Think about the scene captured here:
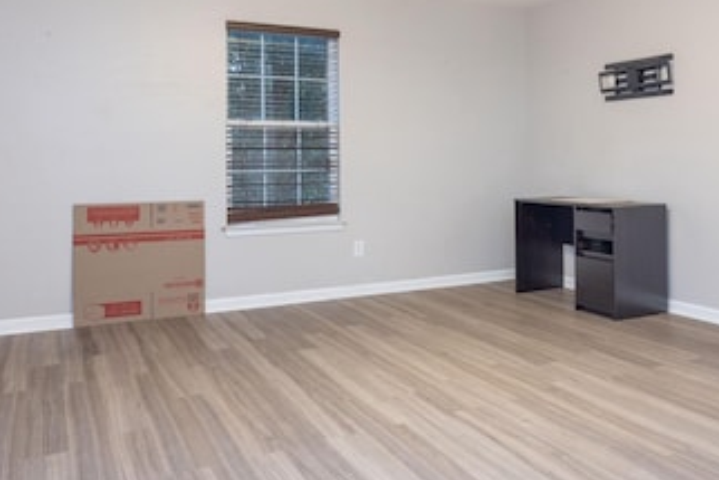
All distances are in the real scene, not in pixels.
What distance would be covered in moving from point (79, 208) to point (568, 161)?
3.63 meters

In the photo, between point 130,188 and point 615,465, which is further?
point 130,188

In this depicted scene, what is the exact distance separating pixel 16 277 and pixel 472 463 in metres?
3.13

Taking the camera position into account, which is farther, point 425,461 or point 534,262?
point 534,262

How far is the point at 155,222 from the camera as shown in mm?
4475

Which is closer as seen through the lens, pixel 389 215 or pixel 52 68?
pixel 52 68

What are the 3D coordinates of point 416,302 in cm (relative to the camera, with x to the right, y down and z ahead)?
(43, 44, 491)

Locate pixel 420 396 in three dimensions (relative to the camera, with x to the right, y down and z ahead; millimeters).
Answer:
(286, 688, 3056)

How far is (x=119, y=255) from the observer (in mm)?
4410

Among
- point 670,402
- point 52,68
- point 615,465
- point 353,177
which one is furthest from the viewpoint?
point 353,177

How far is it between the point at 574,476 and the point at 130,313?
10.2 feet

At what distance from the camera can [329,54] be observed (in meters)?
4.92

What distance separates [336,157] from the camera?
4.98 m

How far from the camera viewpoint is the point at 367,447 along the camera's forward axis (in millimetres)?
2554

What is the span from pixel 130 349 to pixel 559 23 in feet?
13.1

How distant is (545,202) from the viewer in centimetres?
485

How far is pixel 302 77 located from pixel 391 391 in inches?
104

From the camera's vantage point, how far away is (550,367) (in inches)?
133

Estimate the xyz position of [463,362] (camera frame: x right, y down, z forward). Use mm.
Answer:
(553, 627, 3513)

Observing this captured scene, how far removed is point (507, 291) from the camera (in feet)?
17.2

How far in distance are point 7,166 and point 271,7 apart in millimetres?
1984

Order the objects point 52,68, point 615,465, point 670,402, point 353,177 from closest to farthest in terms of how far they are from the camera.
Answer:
1. point 615,465
2. point 670,402
3. point 52,68
4. point 353,177

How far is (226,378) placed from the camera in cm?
336
